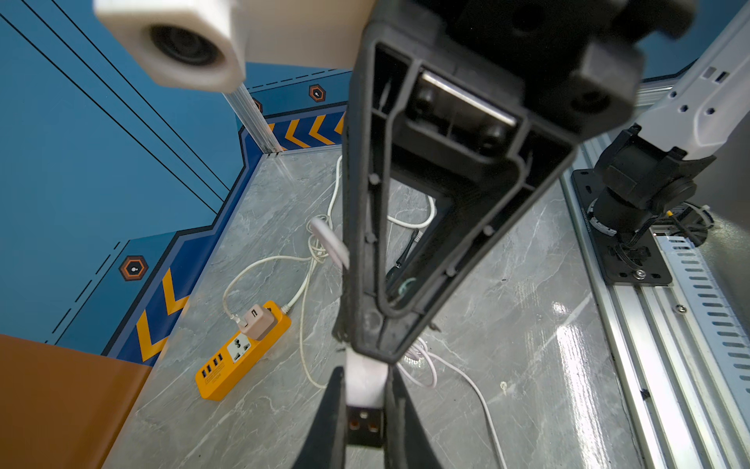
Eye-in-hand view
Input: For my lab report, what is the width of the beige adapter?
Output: 4.4 centimetres
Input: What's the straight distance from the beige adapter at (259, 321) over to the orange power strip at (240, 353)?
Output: 7.4 centimetres
